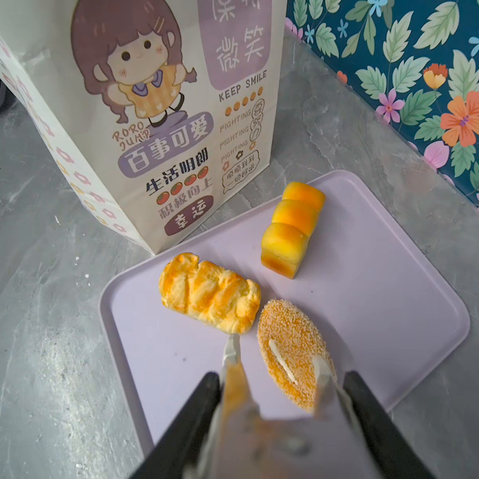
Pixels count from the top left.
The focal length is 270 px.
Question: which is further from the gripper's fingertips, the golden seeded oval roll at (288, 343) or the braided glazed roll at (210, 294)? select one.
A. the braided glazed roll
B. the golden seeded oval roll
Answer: A

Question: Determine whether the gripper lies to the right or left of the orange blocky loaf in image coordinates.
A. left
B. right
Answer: A

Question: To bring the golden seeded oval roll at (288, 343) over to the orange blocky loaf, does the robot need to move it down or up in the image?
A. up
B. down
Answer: A

